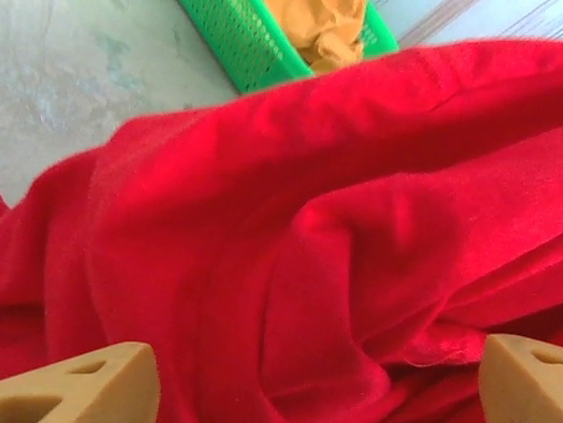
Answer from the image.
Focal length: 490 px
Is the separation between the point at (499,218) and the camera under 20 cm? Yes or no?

yes

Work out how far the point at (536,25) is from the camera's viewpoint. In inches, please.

Roughly 23.6 in from the viewpoint.

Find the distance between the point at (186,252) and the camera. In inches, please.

That's 5.0 in.

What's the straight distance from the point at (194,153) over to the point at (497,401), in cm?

Best guess: 8.4 cm.

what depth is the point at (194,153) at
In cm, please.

11.9 cm from the camera.

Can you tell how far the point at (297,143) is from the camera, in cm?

Maybe 11.8 cm.

